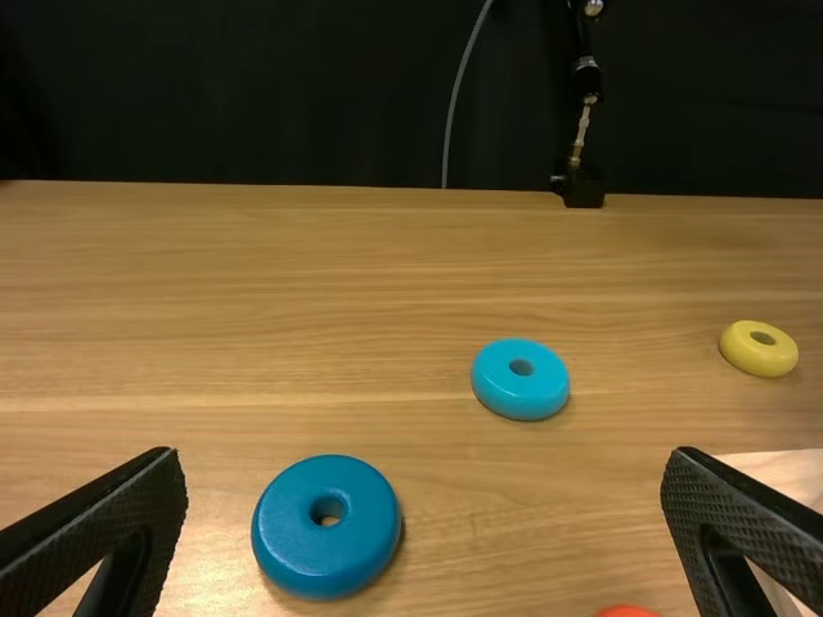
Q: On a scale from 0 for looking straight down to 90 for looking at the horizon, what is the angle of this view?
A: Approximately 55°.
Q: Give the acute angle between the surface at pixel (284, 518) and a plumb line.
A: Approximately 89°.
